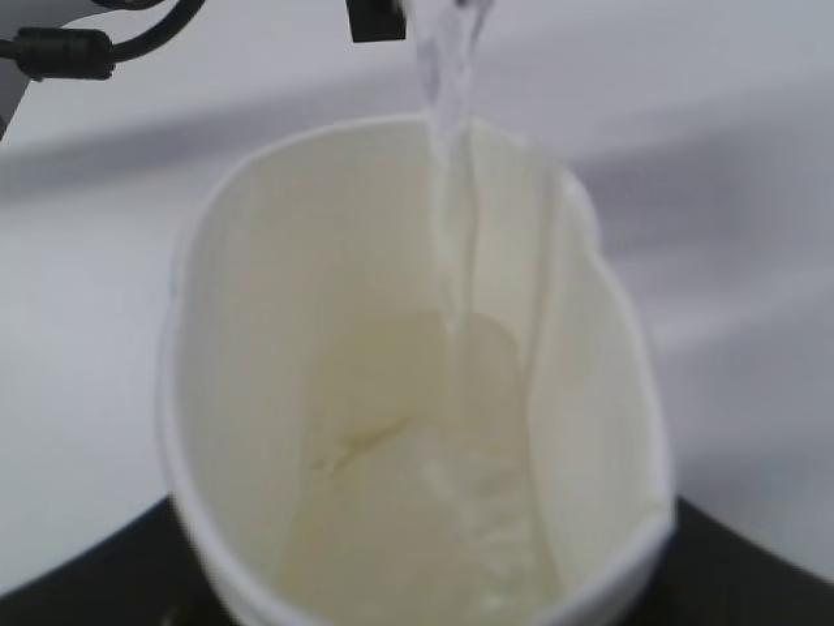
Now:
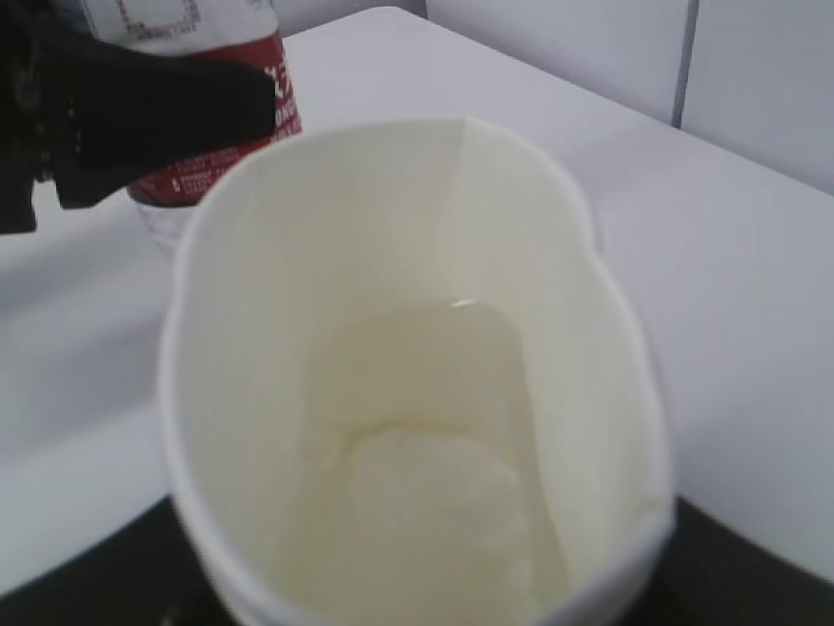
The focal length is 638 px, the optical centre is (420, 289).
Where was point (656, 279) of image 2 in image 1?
out of view
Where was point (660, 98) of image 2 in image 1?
out of view
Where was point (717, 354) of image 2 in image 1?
out of view
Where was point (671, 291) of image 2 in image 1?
out of view
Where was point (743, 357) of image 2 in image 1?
out of view
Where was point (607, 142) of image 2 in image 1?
out of view
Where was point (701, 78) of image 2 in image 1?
out of view
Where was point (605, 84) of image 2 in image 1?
out of view
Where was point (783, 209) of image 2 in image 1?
out of view
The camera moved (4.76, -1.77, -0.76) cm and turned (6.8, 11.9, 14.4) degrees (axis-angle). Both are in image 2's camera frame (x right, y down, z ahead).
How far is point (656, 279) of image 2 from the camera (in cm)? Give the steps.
Same point in image 1: out of view, so can't triangulate
Estimated depth ≈ 32.8 cm
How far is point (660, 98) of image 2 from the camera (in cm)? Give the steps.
Same point in image 1: out of view, so can't triangulate
Estimated depth ≈ 44.0 cm
